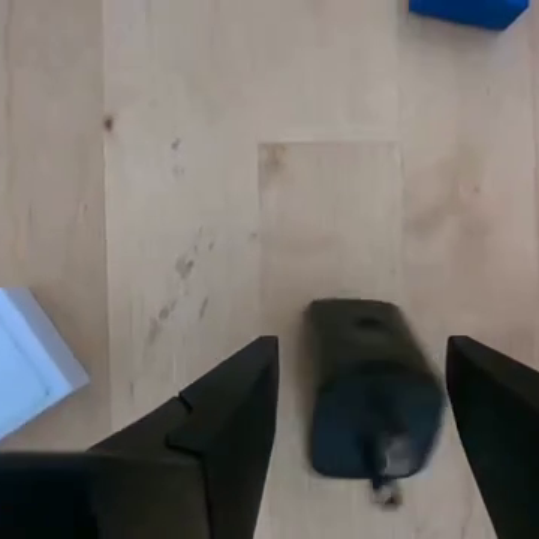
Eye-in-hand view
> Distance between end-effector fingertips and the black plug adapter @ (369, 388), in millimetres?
10 millimetres.
